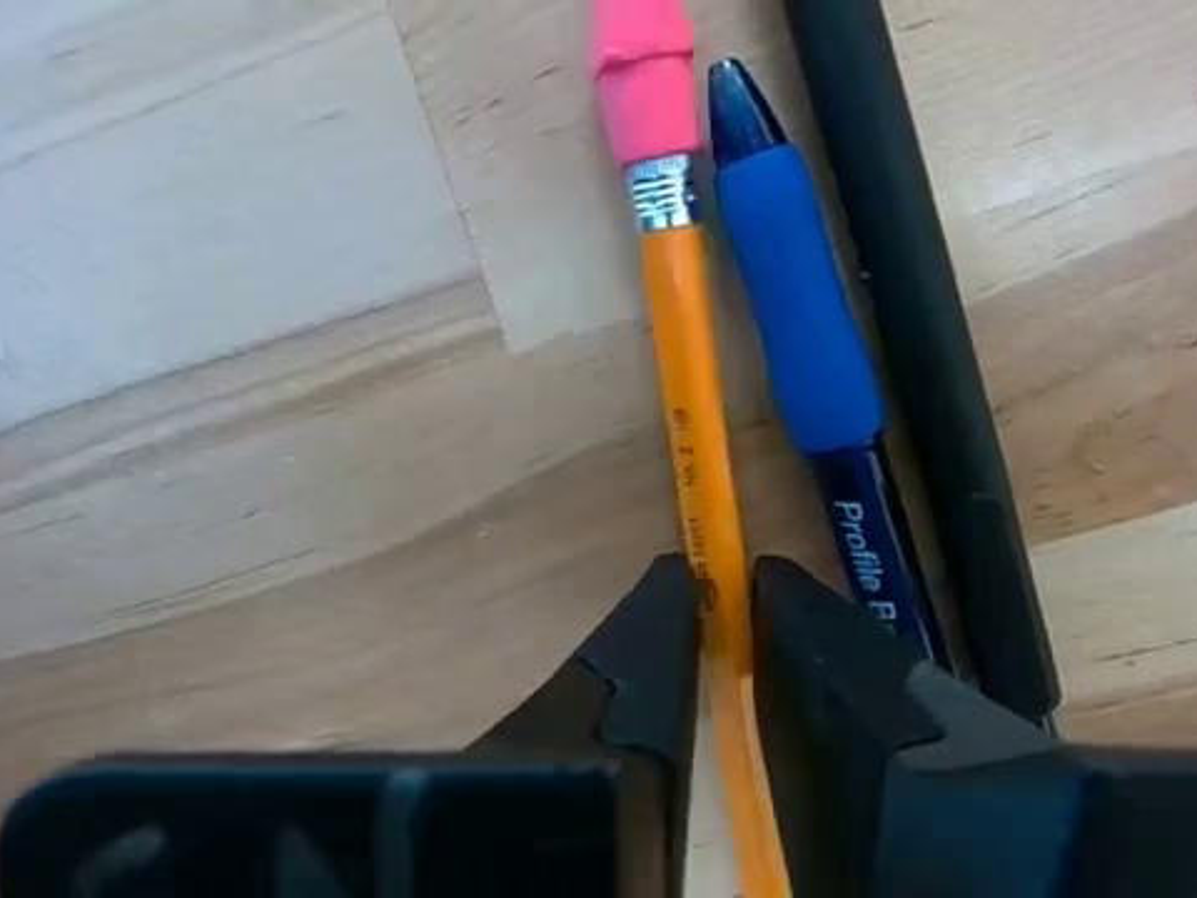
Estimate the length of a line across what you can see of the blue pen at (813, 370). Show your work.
Real size ≈ 1.0 cm
Edges: (775, 382), (865, 355)
Apparent size = sqrt((865 - 775)^2 + (382 - 355)^2) = 94 px
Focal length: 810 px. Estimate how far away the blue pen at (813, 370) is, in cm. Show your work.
Distance from the camera = focal length * real size / apparent size = 810 * 1.0 / 94 = 8.6 cm
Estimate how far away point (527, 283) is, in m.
0.09
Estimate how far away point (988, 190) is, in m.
0.09
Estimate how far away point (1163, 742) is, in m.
0.11
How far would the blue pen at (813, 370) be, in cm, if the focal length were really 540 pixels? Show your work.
Distance from the camera = focal length * real size / apparent size = 540 * 1.0 / 94 = 5.7 cm
